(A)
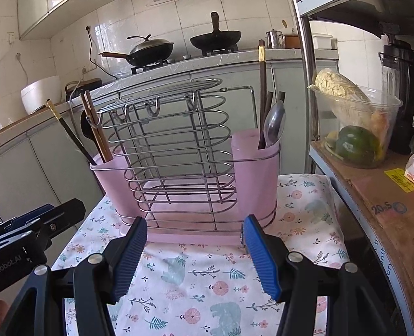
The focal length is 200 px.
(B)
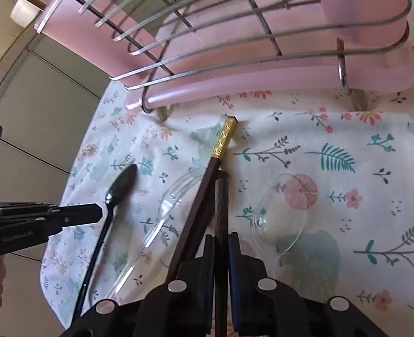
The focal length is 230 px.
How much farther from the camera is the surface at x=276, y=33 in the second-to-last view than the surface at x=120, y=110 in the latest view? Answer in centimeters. 67.3 centimetres
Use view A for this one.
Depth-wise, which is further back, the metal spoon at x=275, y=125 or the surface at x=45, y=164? the surface at x=45, y=164
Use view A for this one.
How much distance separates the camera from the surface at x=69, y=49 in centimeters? 123.8 centimetres
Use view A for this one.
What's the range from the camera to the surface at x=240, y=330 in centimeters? 17.3 centimetres
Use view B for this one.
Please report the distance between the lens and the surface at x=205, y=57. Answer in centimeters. 17.2 centimetres
